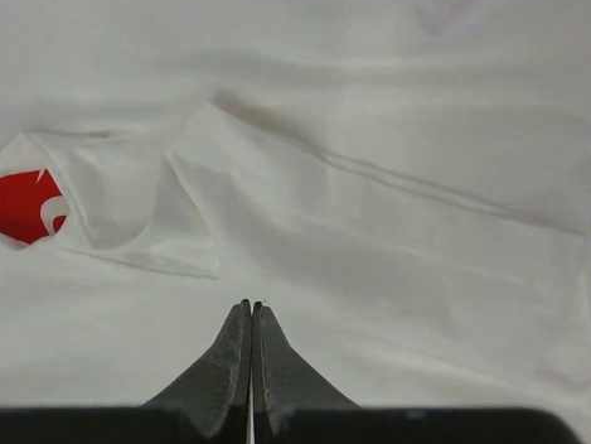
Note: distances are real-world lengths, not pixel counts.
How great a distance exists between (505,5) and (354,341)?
0.162 metres

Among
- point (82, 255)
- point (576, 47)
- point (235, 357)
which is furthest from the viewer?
point (82, 255)

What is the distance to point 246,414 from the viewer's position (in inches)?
2.80

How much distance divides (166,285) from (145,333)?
0.030m

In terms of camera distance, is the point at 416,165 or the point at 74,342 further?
the point at 74,342

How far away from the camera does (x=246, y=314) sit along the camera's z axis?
5.14 inches

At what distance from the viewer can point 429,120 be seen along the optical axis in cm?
22.2

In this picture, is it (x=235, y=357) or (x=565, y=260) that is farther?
(x=565, y=260)

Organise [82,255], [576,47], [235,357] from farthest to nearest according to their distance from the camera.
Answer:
[82,255] → [576,47] → [235,357]

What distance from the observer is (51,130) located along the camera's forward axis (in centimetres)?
23.0

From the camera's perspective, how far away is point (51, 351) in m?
0.252

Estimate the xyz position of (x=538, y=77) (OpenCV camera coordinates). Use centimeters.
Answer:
(10.2, -6.0, 21.7)

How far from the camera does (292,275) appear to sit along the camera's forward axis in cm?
23.9

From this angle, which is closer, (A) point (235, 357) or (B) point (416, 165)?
(A) point (235, 357)

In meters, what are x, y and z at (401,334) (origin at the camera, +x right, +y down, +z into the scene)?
(0.051, 0.055, 0.243)

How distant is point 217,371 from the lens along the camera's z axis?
90 millimetres

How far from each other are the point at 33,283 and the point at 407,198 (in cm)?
19.2

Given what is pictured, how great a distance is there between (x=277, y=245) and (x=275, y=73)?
78 mm

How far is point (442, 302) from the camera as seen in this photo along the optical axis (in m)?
0.238

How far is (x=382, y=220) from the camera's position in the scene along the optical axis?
0.760 feet

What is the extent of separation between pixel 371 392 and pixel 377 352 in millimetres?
22

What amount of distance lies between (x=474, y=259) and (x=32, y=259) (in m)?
0.218

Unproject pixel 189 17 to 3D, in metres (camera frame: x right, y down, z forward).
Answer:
(-0.047, -0.090, 0.218)
